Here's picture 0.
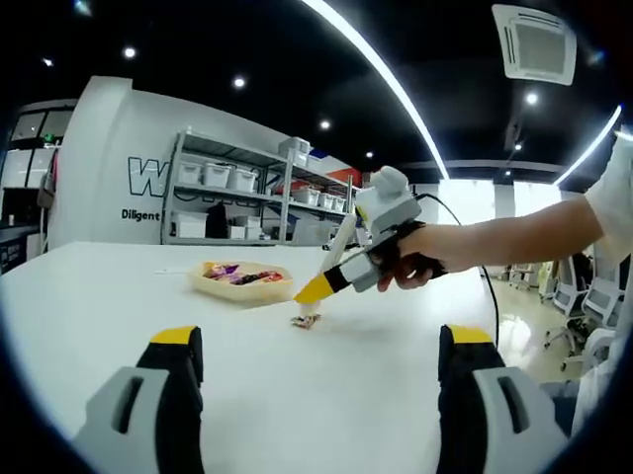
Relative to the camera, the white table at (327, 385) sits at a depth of 0.134 m.
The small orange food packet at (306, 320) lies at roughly 0.245 m from the camera.
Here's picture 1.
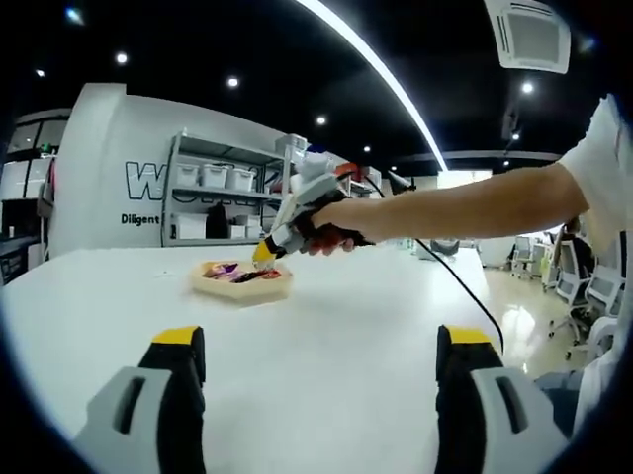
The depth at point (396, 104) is 2.726 m.
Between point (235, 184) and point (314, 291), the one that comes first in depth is point (314, 291).
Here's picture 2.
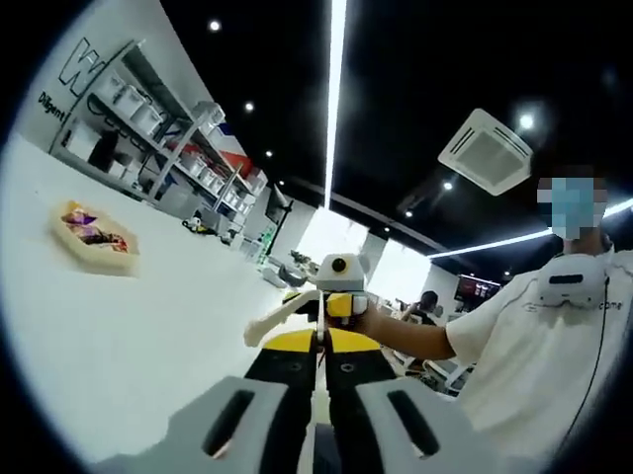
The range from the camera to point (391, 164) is 3.178 m.
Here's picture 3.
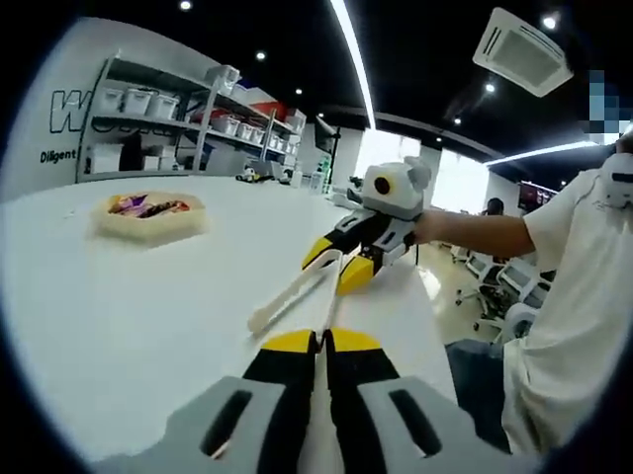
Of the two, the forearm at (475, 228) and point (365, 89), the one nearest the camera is the forearm at (475, 228).
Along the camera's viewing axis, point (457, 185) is 4.633 m out.
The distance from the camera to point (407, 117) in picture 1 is 3.092 m.
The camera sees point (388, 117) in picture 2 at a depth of 2.252 m.
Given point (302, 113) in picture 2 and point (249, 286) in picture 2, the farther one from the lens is point (302, 113) in picture 2.
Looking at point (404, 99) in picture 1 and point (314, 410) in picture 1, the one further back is point (404, 99) in picture 1.
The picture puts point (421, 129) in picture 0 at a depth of 2.656 m.
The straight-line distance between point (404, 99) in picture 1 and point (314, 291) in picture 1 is 2.778 m.
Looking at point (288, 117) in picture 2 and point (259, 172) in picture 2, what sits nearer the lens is point (288, 117) in picture 2.
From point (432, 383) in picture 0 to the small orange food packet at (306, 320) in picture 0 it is 0.165 m.
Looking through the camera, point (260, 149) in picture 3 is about 3.301 m away.
